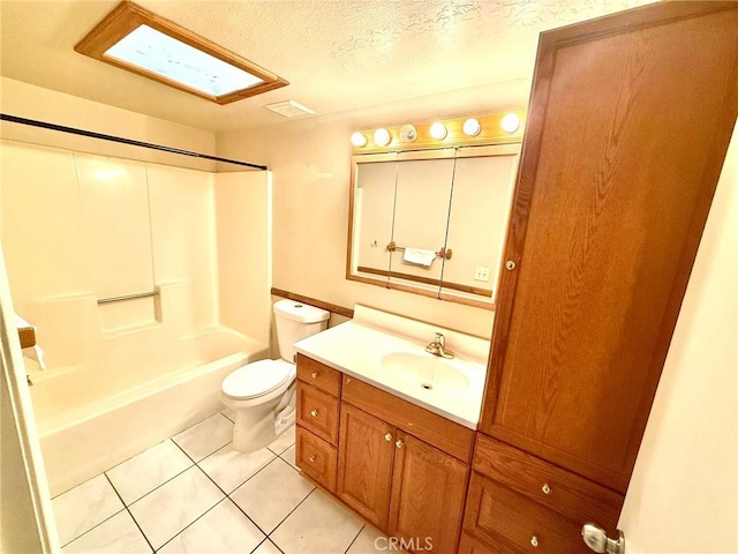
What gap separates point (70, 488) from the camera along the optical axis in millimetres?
1489

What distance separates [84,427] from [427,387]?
1837 mm

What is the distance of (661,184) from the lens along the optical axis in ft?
2.10

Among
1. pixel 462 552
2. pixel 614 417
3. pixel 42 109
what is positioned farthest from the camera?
pixel 42 109

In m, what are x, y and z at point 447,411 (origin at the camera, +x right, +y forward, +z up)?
(0.29, 1.01, -0.49)

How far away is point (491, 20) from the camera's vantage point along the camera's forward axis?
0.89m

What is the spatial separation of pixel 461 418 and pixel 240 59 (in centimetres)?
169

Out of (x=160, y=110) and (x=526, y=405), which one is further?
(x=160, y=110)

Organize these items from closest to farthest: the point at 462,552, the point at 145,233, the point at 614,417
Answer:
the point at 614,417 → the point at 462,552 → the point at 145,233

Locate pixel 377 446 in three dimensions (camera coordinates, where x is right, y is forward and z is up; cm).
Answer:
(4, 124, -75)

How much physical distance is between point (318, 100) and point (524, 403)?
1751 millimetres

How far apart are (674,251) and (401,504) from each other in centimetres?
132

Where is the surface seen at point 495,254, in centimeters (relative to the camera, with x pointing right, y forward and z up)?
(62, 136, 11)

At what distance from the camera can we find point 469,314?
4.74ft

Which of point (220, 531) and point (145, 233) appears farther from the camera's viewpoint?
point (145, 233)

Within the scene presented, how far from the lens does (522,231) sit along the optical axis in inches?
31.7

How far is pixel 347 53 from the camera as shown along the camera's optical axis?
3.67ft

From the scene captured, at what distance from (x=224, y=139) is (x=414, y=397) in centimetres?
260

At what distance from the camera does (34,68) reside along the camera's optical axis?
1.40 metres

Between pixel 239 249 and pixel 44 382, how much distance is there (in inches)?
58.0

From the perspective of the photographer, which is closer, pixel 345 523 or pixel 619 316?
pixel 619 316

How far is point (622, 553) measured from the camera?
594mm

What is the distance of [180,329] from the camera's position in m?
2.47
